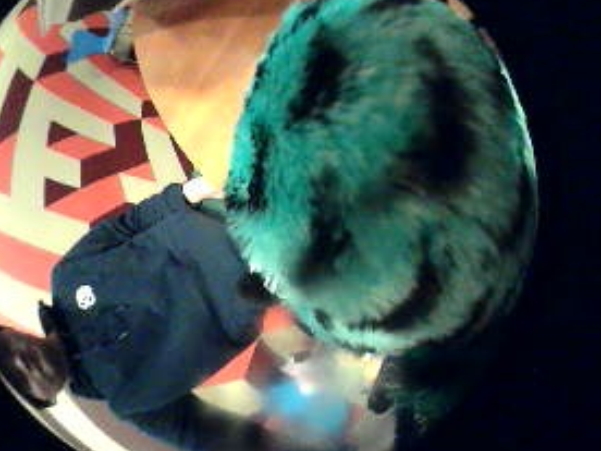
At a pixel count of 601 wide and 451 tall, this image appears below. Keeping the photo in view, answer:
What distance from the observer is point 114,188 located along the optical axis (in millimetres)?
579

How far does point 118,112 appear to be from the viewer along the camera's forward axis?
609 millimetres

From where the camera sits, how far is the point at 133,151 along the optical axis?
0.737 m

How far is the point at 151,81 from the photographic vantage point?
0.235 ft

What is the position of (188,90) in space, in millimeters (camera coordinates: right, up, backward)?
(-72, 94, -75)

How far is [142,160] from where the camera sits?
0.788 meters

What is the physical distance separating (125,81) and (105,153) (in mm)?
904

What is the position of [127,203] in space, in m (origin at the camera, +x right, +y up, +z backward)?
(-0.983, 0.092, -0.633)

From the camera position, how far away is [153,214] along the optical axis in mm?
297

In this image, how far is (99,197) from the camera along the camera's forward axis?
0.486 meters

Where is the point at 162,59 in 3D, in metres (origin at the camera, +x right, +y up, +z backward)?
(-0.099, 0.131, -0.060)

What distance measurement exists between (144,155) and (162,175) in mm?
227

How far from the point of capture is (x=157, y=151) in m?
0.914

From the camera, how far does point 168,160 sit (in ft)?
3.210
